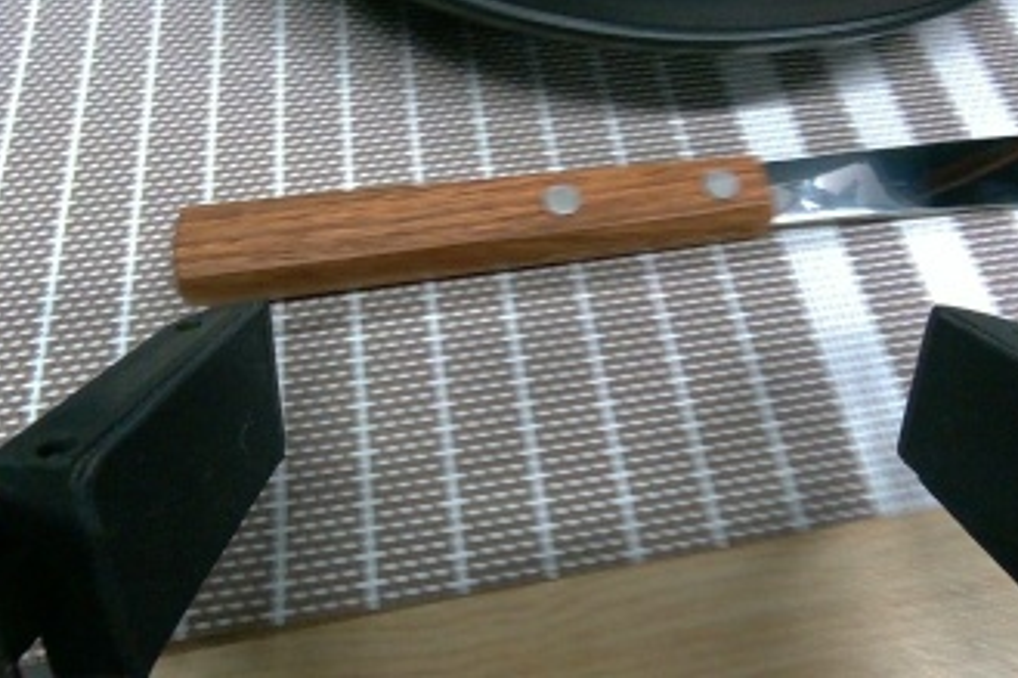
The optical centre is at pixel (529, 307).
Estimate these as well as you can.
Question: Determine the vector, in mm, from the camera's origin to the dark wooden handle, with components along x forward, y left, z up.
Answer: 105, 32, 10

